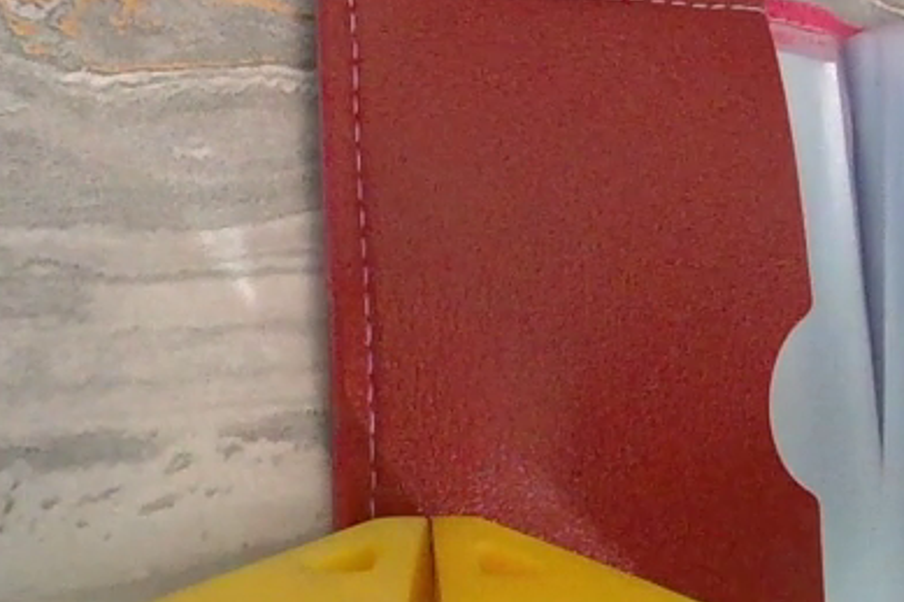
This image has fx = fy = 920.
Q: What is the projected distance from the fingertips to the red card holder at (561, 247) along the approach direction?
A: 0.9 inches more.
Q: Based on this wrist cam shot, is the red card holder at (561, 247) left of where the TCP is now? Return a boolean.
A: False
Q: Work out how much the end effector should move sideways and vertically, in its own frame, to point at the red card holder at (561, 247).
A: Move 0.6 inches right and 1.0 inches up.
